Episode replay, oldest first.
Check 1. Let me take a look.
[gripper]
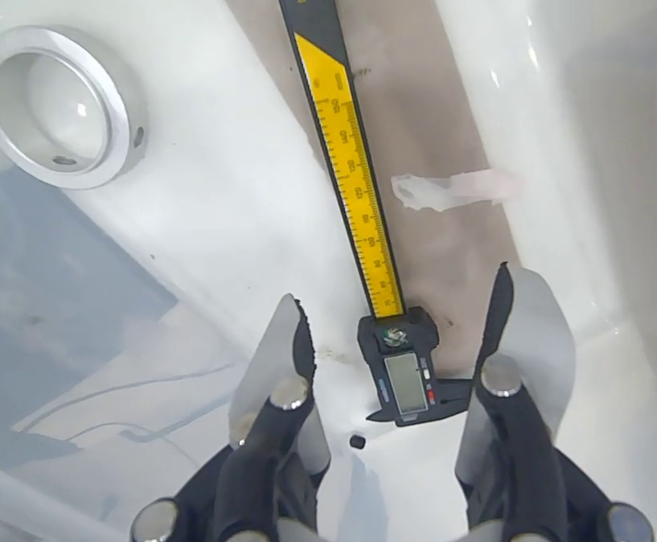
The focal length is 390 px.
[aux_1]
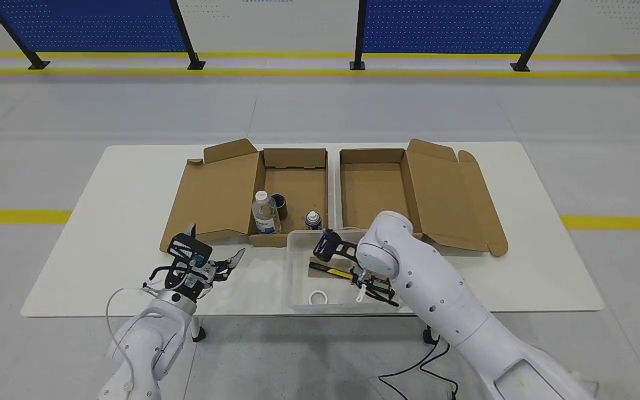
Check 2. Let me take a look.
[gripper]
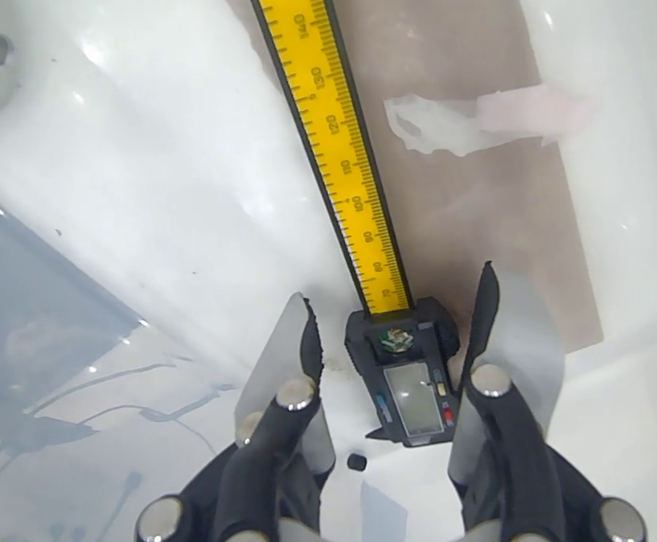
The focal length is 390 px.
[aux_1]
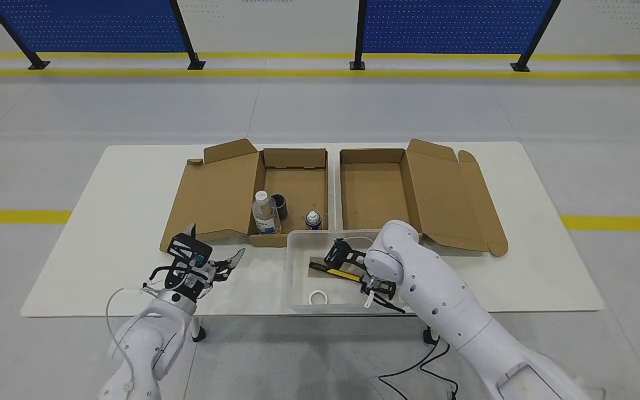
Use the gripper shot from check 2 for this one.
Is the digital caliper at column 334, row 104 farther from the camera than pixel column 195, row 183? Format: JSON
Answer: {"answer": false}
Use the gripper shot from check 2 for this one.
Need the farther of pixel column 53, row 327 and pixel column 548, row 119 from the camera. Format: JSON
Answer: {"answer": "pixel column 53, row 327"}
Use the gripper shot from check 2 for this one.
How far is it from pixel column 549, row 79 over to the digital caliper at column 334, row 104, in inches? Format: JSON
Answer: {"answer_in": 2.1}
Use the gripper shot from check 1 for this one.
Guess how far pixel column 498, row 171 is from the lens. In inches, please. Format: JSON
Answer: {"answer_in": 5.6}
